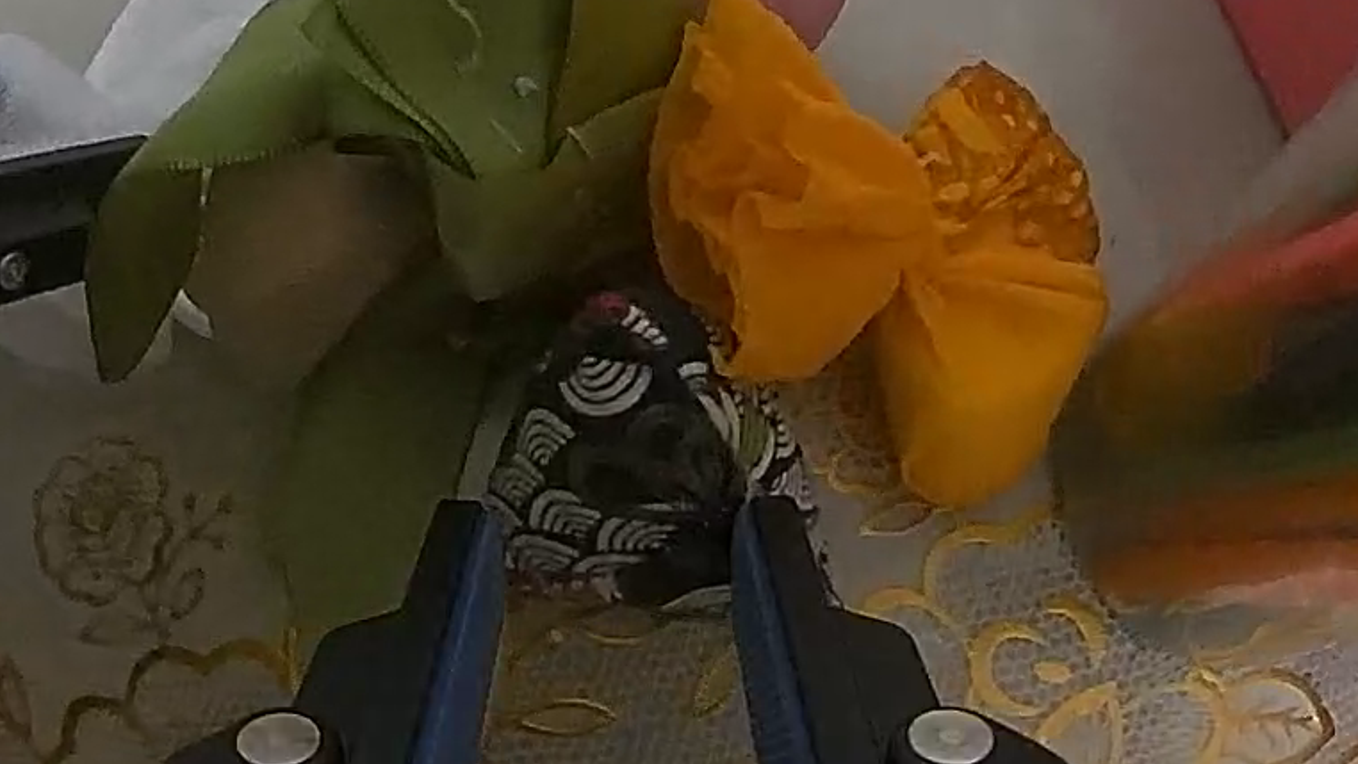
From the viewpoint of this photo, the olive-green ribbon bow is 4.3 inches away.
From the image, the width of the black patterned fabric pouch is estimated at 1.0 inches.
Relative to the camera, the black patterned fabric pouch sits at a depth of 4.6 inches.
